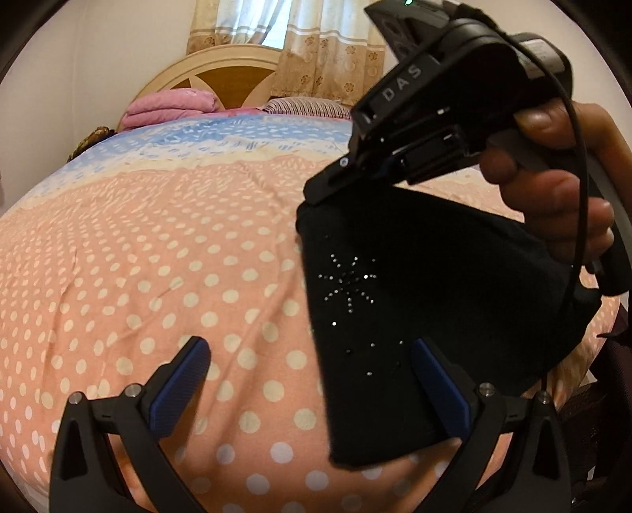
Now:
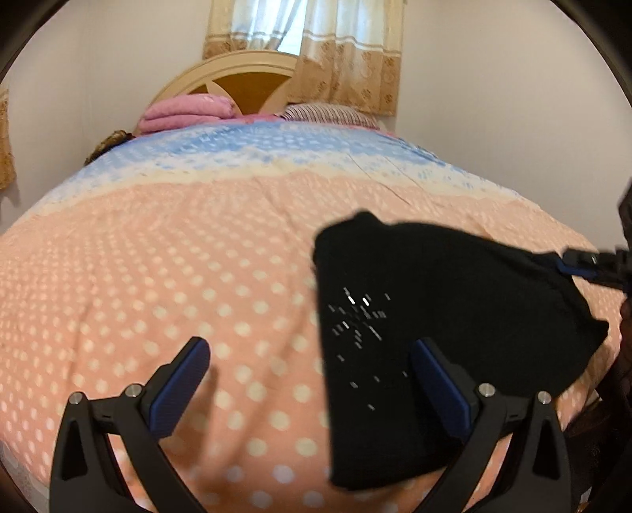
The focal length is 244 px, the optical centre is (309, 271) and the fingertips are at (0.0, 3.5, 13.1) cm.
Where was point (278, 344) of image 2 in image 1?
[269, 309]
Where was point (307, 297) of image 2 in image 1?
[297, 262]
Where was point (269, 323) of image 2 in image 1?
[259, 290]
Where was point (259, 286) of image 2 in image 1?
[247, 255]
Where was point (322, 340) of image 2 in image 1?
[311, 303]
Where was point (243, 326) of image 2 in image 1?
[231, 294]
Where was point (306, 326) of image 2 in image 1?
[297, 290]
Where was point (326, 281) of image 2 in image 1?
[313, 247]
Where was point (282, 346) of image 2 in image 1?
[272, 311]
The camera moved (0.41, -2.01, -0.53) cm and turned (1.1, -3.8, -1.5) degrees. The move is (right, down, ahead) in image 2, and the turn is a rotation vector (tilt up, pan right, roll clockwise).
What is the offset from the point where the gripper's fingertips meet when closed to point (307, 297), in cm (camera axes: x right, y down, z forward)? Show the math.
Same point in image 1: (297, 262)
Lens distortion: small
Corrected for the turn = (297, 262) rotated by (-1.1, 3.8, 1.5) degrees = (313, 267)
Disparity in y = 267 − 297 = -30 px
Pixels from centre = 267 − 271 = -4 px
Depth = (focal length × move down − pixels from centre × move ahead) ÷ disparity = (244 × (-2.01) − (-4) × (-0.53)) ÷ (-30) = (-490.44 − 2.12) ÷ (-30) = -492.56 ÷ (-30) = 16.4 cm
Right of the camera = (x − centre x) × depth ÷ focal length = (307 − 309) × 16.4 ÷ 244 = -0.1 cm
Down from the camera = (y − centre y) × depth ÷ focal length = (297 − 271) × 16.4 ÷ 244 = 1.7 cm
Offset = (right, down, depth) − fingertips = (-0.1, 1.7, 16.4) − (0.0, 3.5, 13.1) = (-0.1, -1.8, 3.3) cm
Between the fingers? no
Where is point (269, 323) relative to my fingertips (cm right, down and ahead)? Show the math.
Same point in image 1: (259, 290)
Lens distortion: small
Corrected for the turn = (259, 290) rotated by (-1.1, 3.8, 1.5) degrees = (275, 293)
Disparity in y = 293 − 323 = -30 px
Pixels from centre = 293 − 271 = 22 px
Depth = (focal length × move down − pixels from centre × move ahead) ÷ disparity = (244 × (-2.01) − 22 × (-0.53)) ÷ (-30) = (-490.44 − (-11.66)) ÷ (-30) = -478.78 ÷ (-30) = 16.0 cm
Right of the camera = (x − centre x) × depth ÷ focal length = (269 − 309) × 16.0 ÷ 244 = -2.6 cm
Down from the camera = (y − centre y) × depth ÷ focal length = (323 − 271) × 16.0 ÷ 244 = 3.4 cm
Offset = (right, down, depth) − fingertips = (-2.6, 3.4, 16.0) − (0.0, 3.5, 13.1) = (-2.6, -0.1, 2.9) cm
Between the fingers? no
